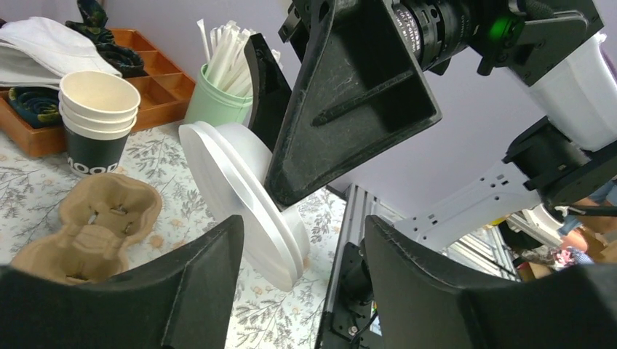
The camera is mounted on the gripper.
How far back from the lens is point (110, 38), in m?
0.612 meters
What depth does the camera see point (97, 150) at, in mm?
430 millimeters
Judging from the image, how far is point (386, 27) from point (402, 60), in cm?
1.6 centimeters
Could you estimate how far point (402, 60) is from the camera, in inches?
5.2 inches
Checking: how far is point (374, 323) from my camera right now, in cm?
54.5 centimeters
